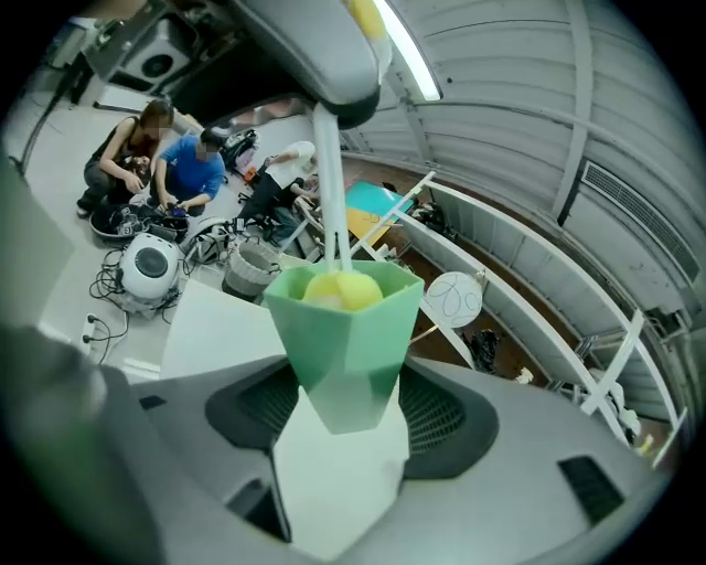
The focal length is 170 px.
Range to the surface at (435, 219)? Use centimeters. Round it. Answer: It's about 125 cm away.
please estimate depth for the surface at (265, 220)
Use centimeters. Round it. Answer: About 256 cm from the camera.
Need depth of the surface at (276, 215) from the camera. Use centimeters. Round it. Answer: Approximately 236 cm.
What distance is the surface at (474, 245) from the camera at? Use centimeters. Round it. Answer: The surface at (474, 245) sits about 151 cm away.
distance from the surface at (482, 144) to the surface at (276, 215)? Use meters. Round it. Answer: They're about 3.00 m apart.
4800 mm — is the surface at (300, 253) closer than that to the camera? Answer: yes
